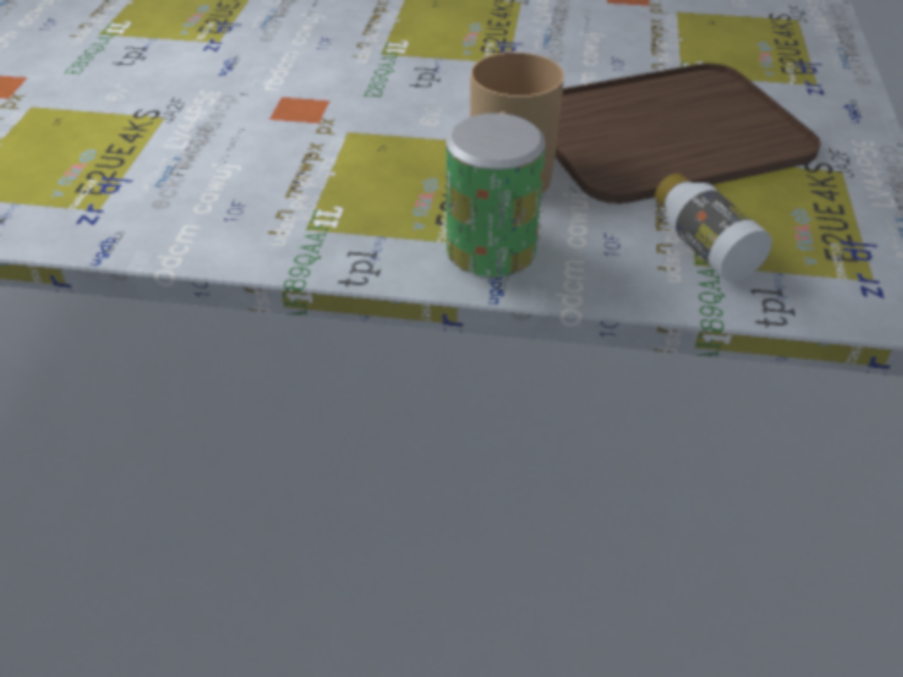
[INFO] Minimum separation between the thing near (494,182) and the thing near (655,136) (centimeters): 8.4 cm
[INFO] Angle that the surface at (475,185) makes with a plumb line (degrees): 0 degrees
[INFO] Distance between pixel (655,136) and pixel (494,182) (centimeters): 28.6 cm
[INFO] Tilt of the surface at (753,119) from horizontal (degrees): 0 degrees
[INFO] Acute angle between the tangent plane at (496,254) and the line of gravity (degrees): 0 degrees
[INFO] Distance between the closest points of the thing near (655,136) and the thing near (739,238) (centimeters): 2.2 cm
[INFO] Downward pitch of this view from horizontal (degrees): 43 degrees
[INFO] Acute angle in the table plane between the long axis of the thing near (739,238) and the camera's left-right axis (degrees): 65 degrees
